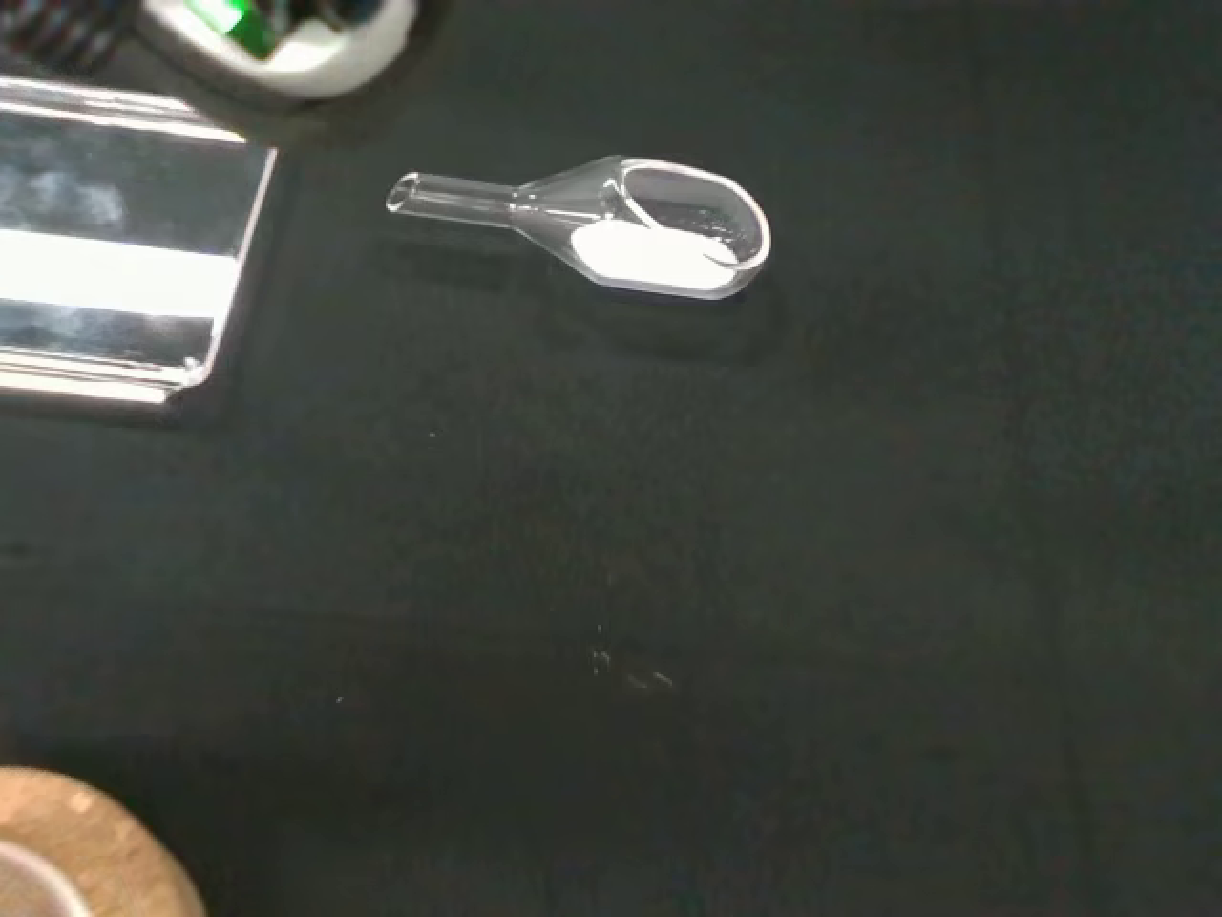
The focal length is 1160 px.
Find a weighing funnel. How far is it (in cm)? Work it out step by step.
Location: (638, 224)
Opposite edges: (391, 189), (769, 243)
Apparent size = √((769 - 391)² + (243 - 189)²) = 382 px
Physical size ≈ 10.8 cm
Depth = focal length × physical size / apparent size = 1160 × 10.8 / 382 = 32.8 cm
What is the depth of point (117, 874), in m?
0.210
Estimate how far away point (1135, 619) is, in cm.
29.7
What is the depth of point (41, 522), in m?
0.275
